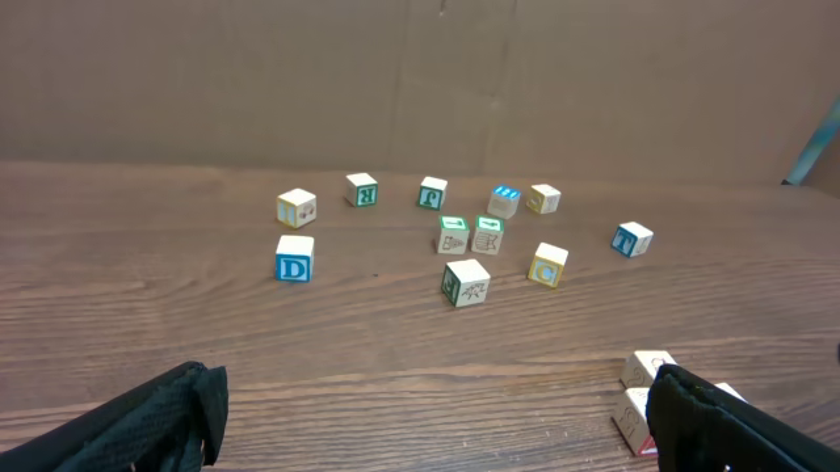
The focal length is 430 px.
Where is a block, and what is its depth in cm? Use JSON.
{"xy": [465, 286], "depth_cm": 37.3}
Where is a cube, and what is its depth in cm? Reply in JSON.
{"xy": [295, 202], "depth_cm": 44.7}
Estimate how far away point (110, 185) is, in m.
0.487
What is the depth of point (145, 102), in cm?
52.3
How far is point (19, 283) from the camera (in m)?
0.333
